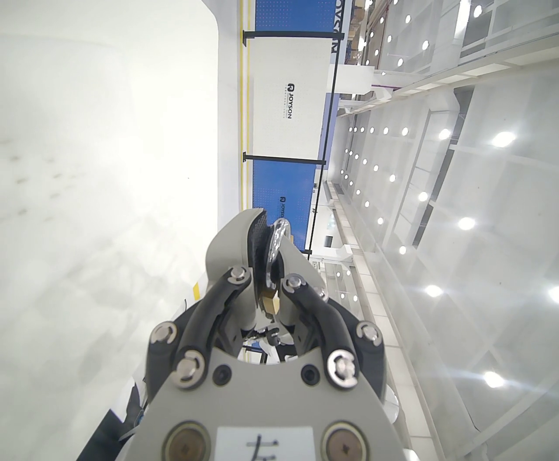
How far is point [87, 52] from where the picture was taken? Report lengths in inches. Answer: About 7.1 in.
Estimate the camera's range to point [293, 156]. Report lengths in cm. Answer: Somewhere near 297.3 cm.
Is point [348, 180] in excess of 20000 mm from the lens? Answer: No.
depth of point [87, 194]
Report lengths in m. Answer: Looks like 0.213 m.
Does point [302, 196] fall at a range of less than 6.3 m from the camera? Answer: Yes.
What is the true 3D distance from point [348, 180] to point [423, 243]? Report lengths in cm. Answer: Somewhere around 563.7 cm.
